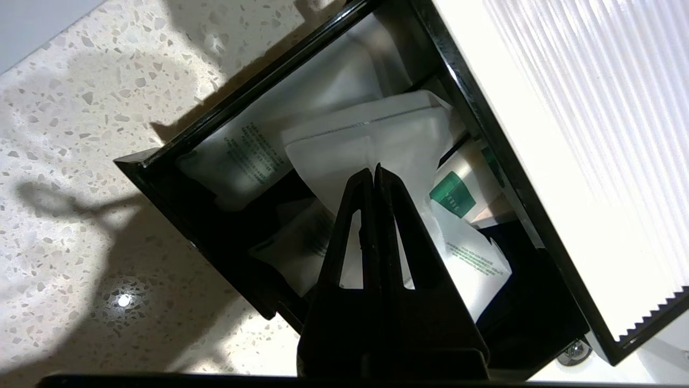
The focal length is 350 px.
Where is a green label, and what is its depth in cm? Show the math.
Location: (450, 194)
Edge pixels: (444, 206), (465, 185)
Apparent size = √((465 − 444)² + (206 − 185)²) = 30 px
Real size ≈ 1.5 cm
Distance from the camera = focal length × real size ÷ apparent size = 350 × 1.5 ÷ 30 = 17.5 cm
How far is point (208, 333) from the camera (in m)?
0.204
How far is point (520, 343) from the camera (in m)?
0.200
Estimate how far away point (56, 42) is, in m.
0.156
